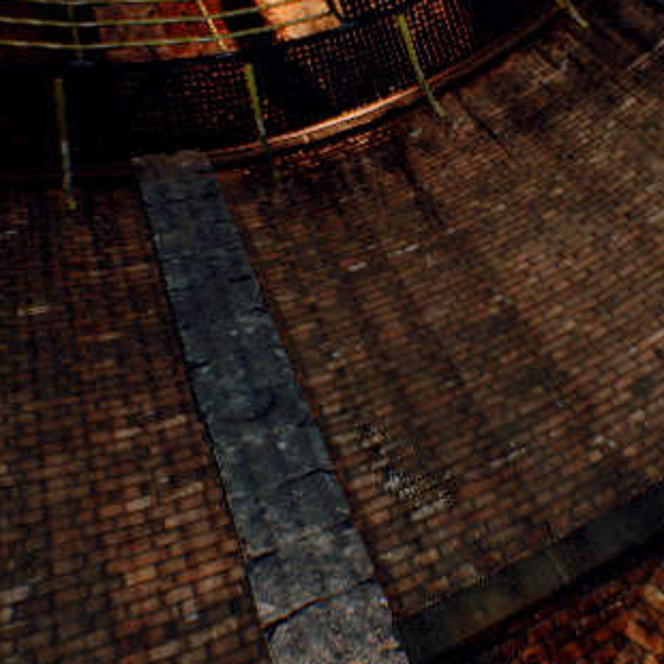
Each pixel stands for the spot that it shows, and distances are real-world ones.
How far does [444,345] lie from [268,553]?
2.04 metres

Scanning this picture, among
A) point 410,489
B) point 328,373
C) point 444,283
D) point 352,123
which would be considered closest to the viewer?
point 410,489

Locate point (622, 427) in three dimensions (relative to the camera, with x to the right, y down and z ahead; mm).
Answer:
(2073, 673, 4685)

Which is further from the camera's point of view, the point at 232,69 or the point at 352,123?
the point at 352,123

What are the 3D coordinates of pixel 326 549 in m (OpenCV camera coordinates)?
(0.02, 1.27, 4.35)

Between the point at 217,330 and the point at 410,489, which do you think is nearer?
the point at 410,489

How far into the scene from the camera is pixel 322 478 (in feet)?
15.3

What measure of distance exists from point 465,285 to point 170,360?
7.90ft

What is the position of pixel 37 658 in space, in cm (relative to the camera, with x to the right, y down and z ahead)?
(-144, 163, 408)

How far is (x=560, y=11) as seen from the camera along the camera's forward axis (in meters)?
6.91

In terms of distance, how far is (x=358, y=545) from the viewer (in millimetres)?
4358

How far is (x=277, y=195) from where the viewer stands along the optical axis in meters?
6.87

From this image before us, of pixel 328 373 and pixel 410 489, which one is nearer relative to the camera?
pixel 410 489

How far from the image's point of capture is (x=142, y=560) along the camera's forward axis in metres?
4.49

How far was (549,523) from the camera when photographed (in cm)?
446

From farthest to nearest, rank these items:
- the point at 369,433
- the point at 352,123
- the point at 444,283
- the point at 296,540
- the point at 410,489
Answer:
the point at 352,123 → the point at 444,283 → the point at 369,433 → the point at 410,489 → the point at 296,540

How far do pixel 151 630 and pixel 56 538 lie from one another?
804 mm

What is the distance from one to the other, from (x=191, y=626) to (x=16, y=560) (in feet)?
3.46

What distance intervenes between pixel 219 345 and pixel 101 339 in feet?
2.99

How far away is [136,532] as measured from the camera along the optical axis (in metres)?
4.61

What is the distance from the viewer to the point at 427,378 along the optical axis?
5303 millimetres

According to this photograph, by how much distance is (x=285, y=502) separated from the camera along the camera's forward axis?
4553mm

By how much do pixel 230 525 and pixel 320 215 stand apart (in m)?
3.08
